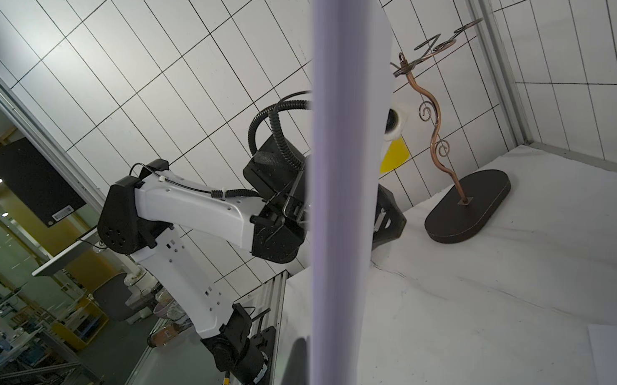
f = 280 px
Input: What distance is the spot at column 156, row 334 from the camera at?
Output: 913 mm
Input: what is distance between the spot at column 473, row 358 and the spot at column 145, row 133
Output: 789 mm
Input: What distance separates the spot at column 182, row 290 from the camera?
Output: 475 mm
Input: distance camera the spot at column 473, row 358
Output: 374 mm
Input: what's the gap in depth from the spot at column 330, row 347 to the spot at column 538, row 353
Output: 270 mm
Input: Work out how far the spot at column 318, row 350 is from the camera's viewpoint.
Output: 69 mm
